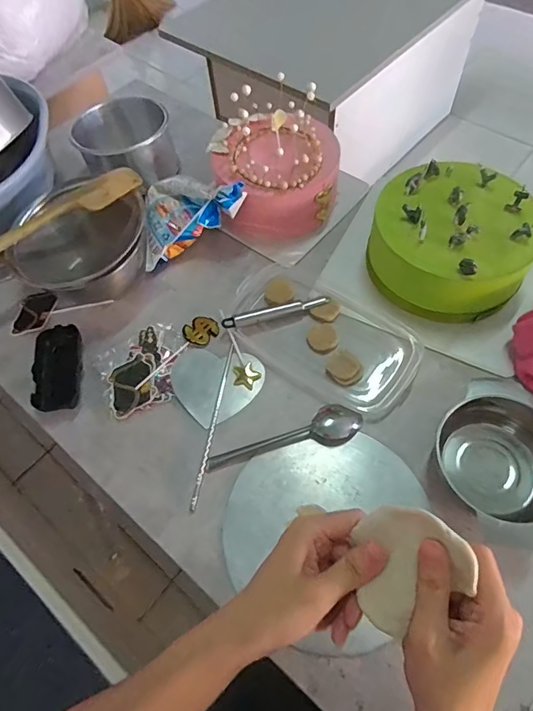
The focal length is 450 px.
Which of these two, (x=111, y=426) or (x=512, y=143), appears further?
(x=512, y=143)

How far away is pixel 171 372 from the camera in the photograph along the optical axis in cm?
55.5

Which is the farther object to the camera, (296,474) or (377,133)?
(377,133)

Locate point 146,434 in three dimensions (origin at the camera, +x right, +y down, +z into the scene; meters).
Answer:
(-0.137, 0.090, 0.524)

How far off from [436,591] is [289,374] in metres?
0.32

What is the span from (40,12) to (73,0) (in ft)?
0.36

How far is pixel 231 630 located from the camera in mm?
276

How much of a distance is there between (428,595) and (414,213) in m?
0.41

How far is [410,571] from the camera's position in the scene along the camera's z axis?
27.1cm

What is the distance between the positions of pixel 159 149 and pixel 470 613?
68.6 cm

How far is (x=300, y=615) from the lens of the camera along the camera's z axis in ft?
0.88

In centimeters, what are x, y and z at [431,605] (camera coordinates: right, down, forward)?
(9.4, 14.2, 25.6)

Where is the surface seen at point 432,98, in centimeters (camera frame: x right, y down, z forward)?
(52.4, -81.2, 141.1)

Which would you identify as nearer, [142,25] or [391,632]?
[391,632]

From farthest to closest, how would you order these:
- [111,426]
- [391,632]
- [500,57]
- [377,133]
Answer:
[500,57] > [377,133] > [111,426] > [391,632]

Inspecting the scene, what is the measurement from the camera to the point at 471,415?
461mm

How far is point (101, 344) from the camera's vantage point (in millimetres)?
585

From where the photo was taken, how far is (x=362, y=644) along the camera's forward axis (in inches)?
16.03

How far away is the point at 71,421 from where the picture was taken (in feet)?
1.75

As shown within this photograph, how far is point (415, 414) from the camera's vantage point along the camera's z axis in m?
0.51

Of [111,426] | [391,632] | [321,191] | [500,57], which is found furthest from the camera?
[500,57]

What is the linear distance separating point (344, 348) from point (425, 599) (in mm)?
326

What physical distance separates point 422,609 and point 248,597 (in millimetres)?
104
